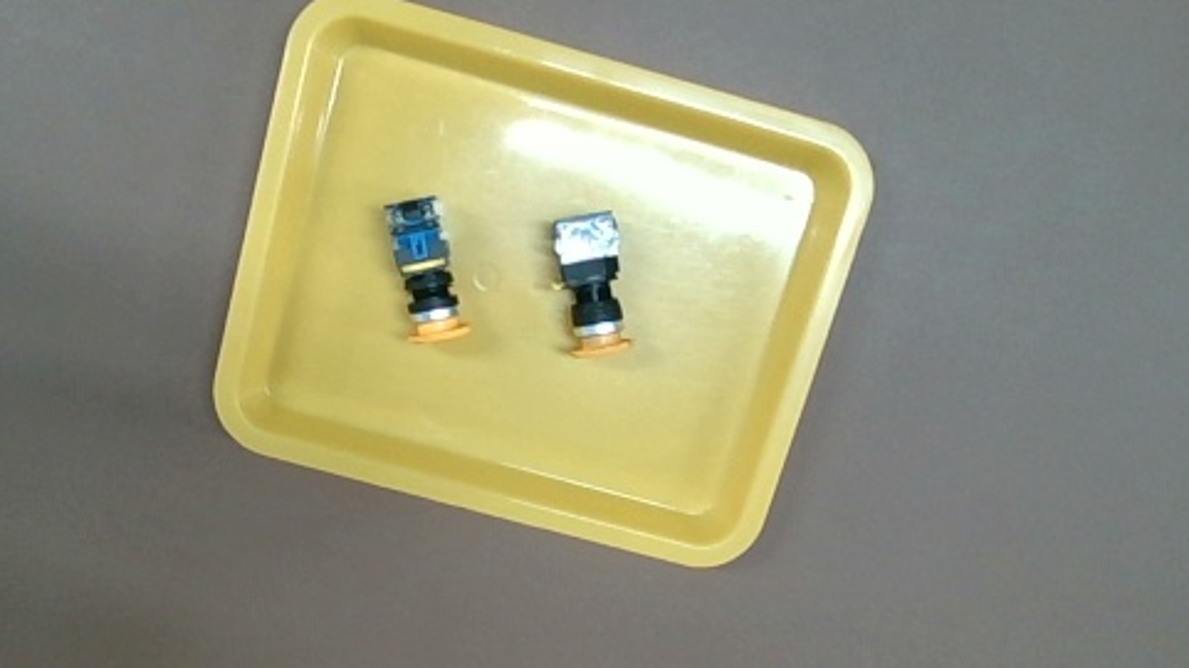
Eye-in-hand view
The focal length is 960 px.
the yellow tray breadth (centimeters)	32.9
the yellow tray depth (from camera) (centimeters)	58.5
